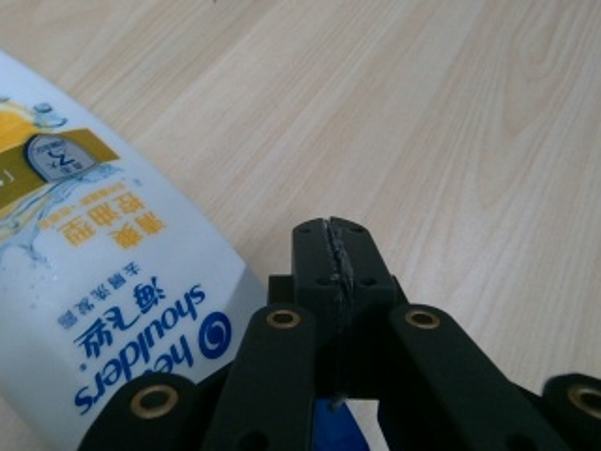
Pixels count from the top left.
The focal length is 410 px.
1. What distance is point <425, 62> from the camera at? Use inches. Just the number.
7
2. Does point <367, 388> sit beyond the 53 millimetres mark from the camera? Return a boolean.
True
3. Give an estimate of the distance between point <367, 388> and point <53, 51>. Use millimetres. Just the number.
157
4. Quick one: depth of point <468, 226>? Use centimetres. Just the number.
16
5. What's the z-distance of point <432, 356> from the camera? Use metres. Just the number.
0.06
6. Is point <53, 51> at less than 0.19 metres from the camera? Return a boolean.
True
